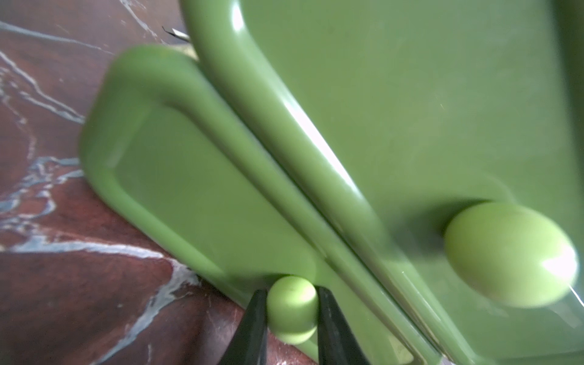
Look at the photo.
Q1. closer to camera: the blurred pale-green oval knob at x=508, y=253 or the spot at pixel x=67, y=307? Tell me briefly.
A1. Closer: the blurred pale-green oval knob at x=508, y=253

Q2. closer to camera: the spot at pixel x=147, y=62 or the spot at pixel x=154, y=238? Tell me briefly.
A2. Closer: the spot at pixel x=147, y=62

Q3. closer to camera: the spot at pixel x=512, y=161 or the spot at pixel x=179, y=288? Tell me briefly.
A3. Closer: the spot at pixel x=512, y=161

